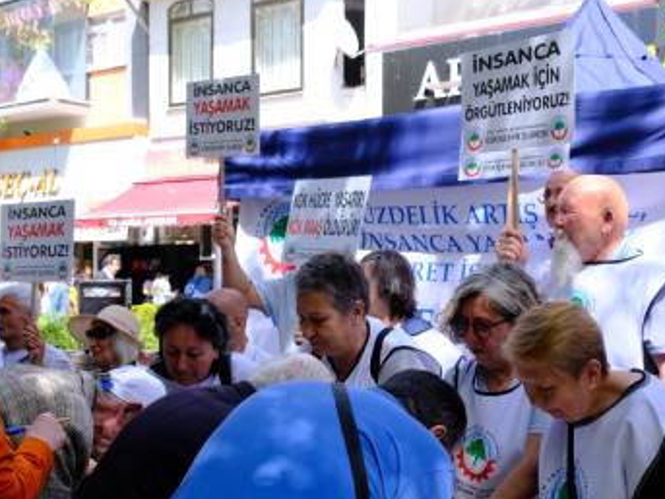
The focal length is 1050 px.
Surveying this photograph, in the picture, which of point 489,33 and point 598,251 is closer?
point 598,251

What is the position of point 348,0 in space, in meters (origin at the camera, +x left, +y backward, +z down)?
(-0.27, -18.66, -4.33)

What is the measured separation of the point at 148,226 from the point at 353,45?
216 inches

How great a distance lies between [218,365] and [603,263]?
4.89ft

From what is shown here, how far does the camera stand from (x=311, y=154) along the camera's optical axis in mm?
7456

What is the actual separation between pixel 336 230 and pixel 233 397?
13.8 feet

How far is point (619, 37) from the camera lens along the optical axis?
7.50 metres

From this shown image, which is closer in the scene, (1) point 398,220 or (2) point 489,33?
(1) point 398,220

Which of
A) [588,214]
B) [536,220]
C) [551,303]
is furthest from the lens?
[536,220]

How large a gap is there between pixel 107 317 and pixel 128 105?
1888 cm

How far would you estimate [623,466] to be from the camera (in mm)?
2446

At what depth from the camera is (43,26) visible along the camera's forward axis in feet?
80.7

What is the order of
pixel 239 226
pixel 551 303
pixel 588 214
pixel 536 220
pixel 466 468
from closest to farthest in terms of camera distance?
pixel 551 303, pixel 466 468, pixel 588 214, pixel 536 220, pixel 239 226

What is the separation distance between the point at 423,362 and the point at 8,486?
1.72 m

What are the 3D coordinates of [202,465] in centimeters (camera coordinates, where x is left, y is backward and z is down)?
(25, -195, 41)

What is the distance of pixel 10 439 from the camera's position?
8.45 feet

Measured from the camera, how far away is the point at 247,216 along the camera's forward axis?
26.5 ft

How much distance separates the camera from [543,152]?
544 centimetres

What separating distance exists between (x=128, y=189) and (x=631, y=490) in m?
20.4

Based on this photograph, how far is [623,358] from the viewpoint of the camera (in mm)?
3712

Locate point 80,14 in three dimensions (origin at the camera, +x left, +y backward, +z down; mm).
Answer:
(5693, -24065, -5281)

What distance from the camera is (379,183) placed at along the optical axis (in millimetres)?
6993

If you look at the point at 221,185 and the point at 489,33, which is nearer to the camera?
the point at 221,185
